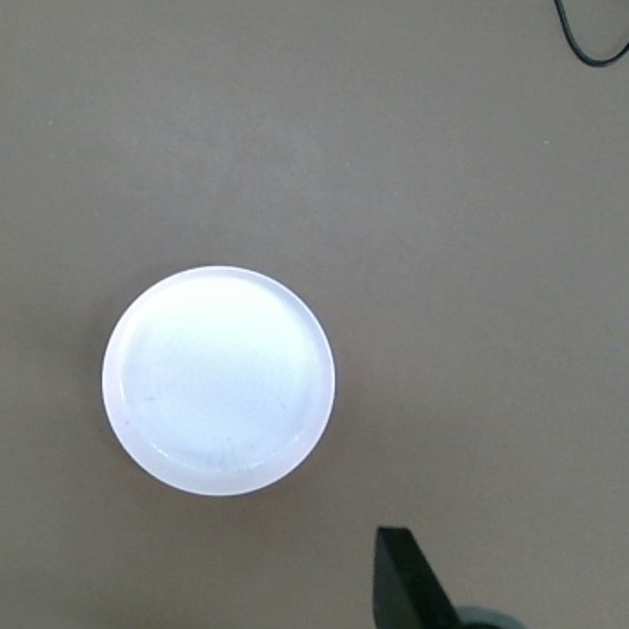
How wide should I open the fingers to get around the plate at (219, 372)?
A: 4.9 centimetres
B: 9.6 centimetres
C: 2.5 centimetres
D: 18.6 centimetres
D
